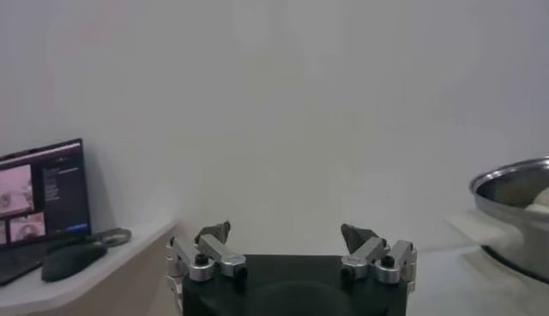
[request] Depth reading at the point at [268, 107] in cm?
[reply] about 69.7 centimeters
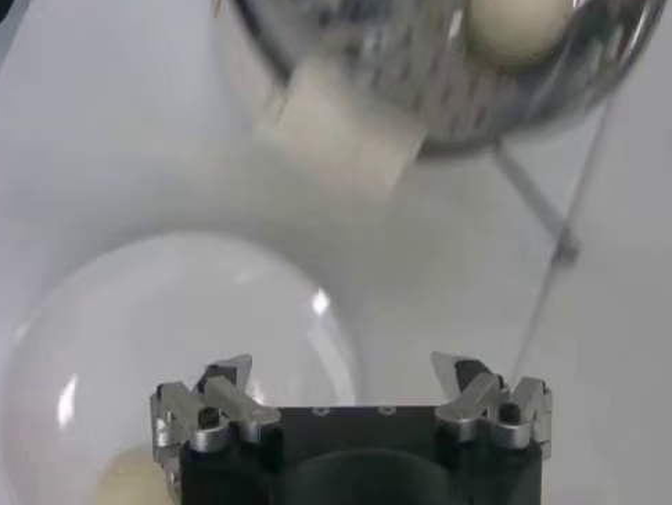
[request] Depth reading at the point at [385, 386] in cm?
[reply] about 48.8 centimeters
